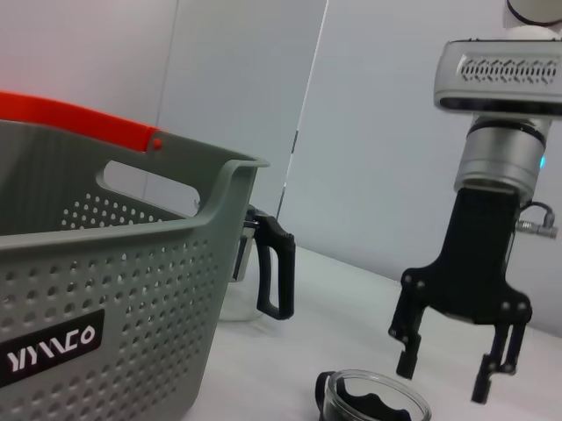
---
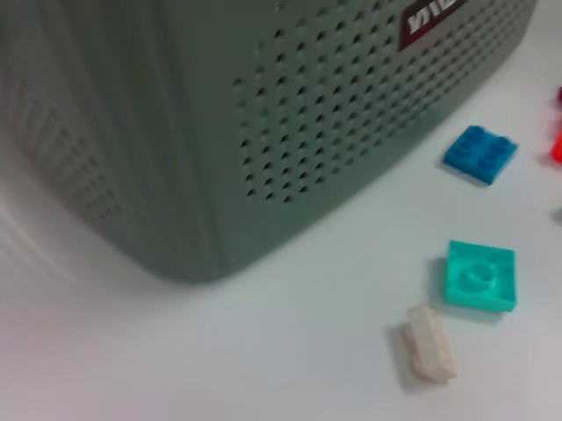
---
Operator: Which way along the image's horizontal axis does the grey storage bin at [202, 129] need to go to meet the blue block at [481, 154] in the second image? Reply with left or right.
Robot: right
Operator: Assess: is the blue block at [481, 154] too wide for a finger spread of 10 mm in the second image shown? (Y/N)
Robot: Y
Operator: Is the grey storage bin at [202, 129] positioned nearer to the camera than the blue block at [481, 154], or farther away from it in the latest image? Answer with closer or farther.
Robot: closer
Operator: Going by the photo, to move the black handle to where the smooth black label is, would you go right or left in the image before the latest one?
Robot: left
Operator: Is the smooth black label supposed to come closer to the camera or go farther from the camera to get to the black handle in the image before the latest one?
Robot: farther
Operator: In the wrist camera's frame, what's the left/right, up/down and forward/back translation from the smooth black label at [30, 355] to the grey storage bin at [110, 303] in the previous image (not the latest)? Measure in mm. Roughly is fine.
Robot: 24 mm right; 17 mm up; 35 mm forward
